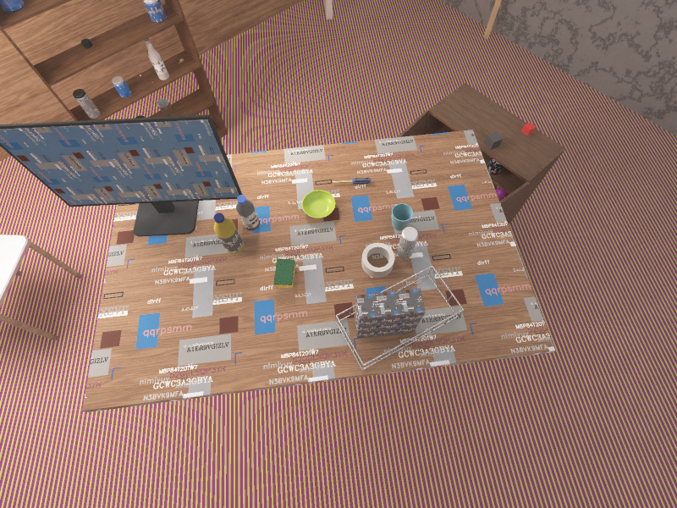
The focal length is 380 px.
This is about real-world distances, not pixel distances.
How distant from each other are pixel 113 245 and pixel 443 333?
1.170 m

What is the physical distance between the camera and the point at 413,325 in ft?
3.719

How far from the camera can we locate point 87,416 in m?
1.983

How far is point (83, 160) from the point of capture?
1.127 meters

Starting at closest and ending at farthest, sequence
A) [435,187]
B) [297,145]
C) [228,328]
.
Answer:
[228,328], [435,187], [297,145]

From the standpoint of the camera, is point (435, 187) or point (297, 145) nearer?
point (435, 187)

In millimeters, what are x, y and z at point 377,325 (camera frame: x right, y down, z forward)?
(110, 203, 1092)

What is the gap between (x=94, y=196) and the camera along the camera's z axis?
50.43 inches

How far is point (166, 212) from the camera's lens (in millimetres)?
1404

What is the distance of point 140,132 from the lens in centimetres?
104.2

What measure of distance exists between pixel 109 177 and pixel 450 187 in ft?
3.833

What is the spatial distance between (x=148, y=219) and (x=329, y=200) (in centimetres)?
66.2

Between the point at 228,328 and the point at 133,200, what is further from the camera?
the point at 133,200

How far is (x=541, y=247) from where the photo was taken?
7.828ft

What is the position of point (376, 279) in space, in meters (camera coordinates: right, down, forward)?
(0.126, 0.087, 1.289)

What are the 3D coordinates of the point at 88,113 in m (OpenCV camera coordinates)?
(-1.363, -0.768, 2.093)

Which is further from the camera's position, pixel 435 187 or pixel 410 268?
pixel 435 187

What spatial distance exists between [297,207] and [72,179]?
2.357ft

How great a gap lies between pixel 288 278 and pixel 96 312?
160.3cm

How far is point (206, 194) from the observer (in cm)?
130.4

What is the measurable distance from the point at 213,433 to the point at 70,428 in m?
0.735

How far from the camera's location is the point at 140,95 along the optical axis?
7.267ft

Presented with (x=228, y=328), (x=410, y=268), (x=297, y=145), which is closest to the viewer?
(x=228, y=328)
